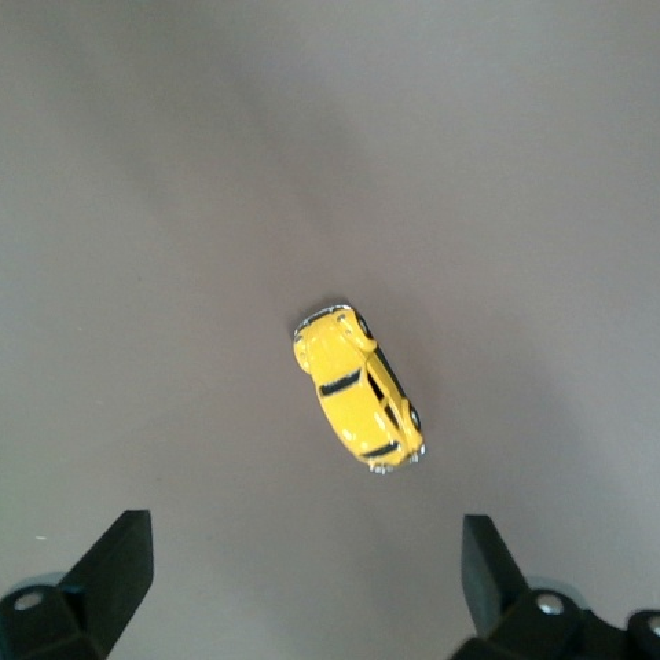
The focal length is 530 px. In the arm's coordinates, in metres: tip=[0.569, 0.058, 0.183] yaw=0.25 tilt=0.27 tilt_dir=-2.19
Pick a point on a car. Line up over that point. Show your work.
Car: pixel (358, 391)
Spot straight below the gripper: (387, 345)
Offset right in the image ≈ -0.013 m
Offset up in the image ≈ -0.017 m
Image right, in the arm's axes = (cos(yaw), sin(yaw)) = (cos(0.25), sin(0.25)) = (0.969, 0.247)
Image up, in the arm's axes = (-sin(yaw), cos(yaw)) = (-0.247, 0.969)
Move = offset right × image right + offset up × image up = -0.013 × (0.969, 0.247) + (-0.017) × (-0.247, 0.969) = (-0.008, -0.020) m
New position = tip + move = (0.569, 0.058) + (-0.008, -0.020) = (0.561, 0.038) m
Length of the move = √((-0.008)² + (-0.020)²) = 0.022 m
Lined up before moving (within 0.02 m)? 0.022 ≥ 0.02, so no
